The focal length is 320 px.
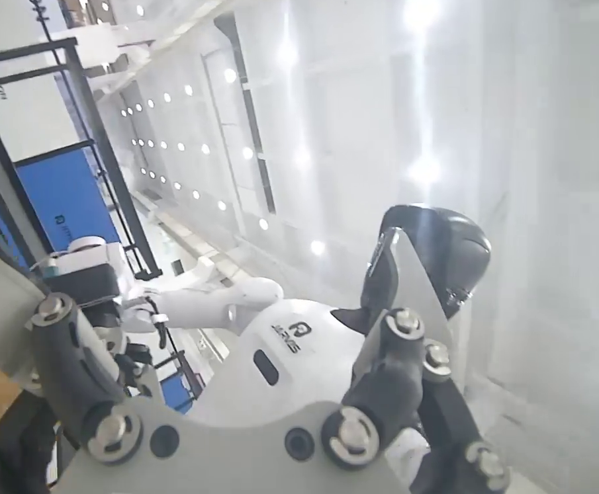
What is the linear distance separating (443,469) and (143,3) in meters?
7.429

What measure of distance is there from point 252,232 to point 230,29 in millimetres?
4130

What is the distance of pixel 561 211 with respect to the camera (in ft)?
12.776

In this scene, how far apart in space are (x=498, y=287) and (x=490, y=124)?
214.2 cm

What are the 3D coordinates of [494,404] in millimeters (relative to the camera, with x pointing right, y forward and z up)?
(2964, 5538, -2409)

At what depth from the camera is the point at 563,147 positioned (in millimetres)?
3611

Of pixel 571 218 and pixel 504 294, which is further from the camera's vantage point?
pixel 504 294

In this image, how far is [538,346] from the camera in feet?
15.468

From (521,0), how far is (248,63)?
3849 millimetres

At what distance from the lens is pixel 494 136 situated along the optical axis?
414.2 cm

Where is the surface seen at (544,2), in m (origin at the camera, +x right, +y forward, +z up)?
(2.435, 3.178, 2.385)

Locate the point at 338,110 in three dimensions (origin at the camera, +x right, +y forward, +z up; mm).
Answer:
(624, 5009, 2149)

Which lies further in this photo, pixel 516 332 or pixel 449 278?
pixel 516 332

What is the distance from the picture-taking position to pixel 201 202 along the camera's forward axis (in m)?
7.688

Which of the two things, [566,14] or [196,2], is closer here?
[566,14]

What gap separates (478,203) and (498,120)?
3.510 feet

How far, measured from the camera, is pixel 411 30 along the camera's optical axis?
13.228ft

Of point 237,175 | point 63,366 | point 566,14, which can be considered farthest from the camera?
point 237,175

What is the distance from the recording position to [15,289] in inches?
2.68

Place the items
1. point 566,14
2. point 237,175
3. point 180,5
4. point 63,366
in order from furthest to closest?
point 237,175, point 180,5, point 566,14, point 63,366

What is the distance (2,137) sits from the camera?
2.045 meters

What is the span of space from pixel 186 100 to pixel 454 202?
550.1cm

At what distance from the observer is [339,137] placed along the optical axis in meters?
5.223
